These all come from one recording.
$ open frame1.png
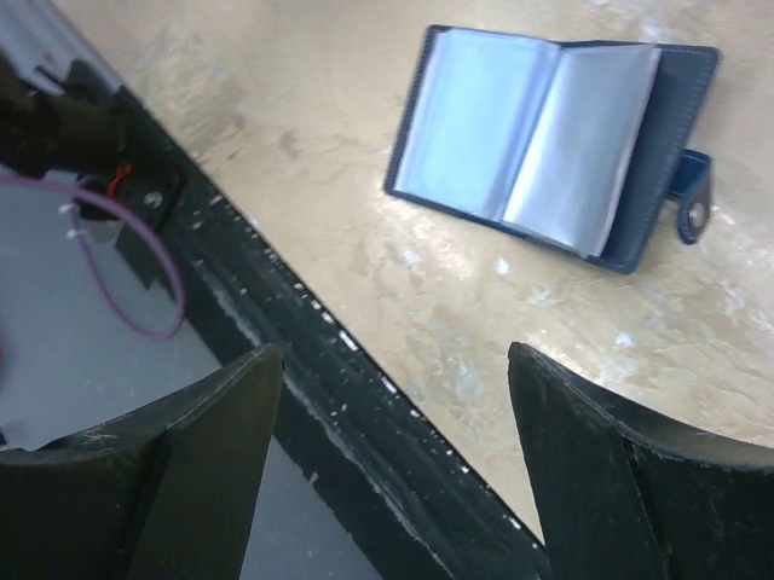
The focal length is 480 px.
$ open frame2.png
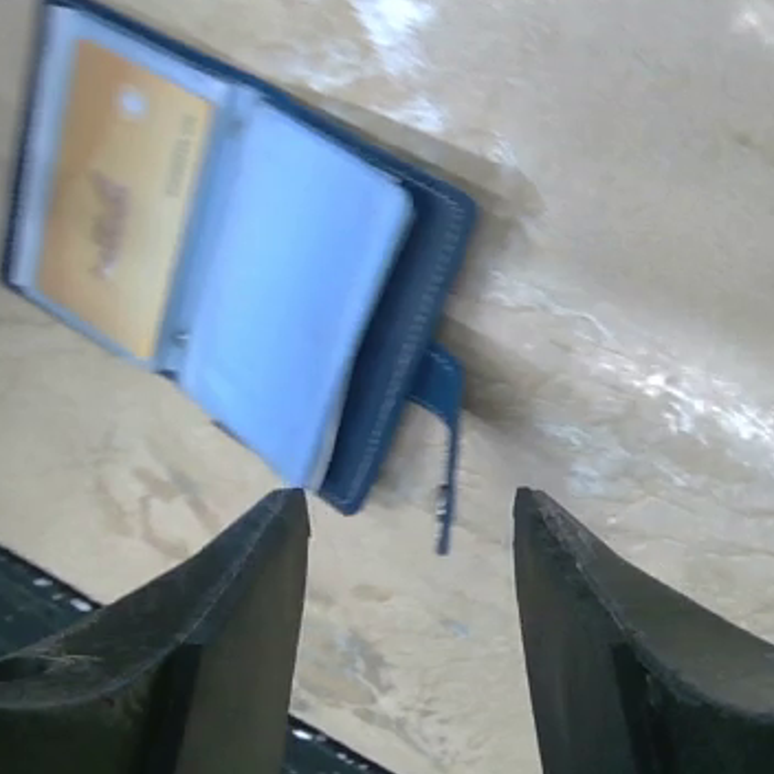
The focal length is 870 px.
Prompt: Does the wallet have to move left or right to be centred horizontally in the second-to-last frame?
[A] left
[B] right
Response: A

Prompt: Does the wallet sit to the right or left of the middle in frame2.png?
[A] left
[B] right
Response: A

